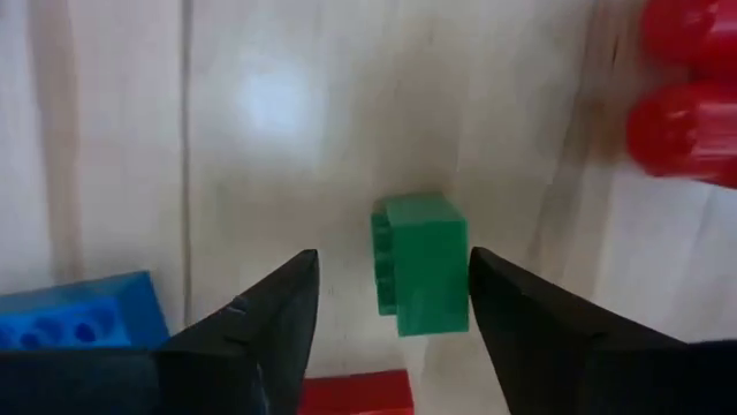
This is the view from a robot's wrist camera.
Operator: In a straight line, how far is the blue block @ [100, 312] from the fingertips?
a) 93 millimetres
b) 256 millimetres
c) 131 millimetres
d) 183 millimetres
Robot: a
Operator: Determine, in the wrist camera frame, whether the TCP must shift up or down to point straight at the green block @ [418, 224].
a) up
b) down
Robot: a
Operator: Along the viewing direction, how far away is the green block @ [418, 224]?
a) 297 millimetres
b) 168 millimetres
c) 95 millimetres
d) 526 millimetres
Robot: c
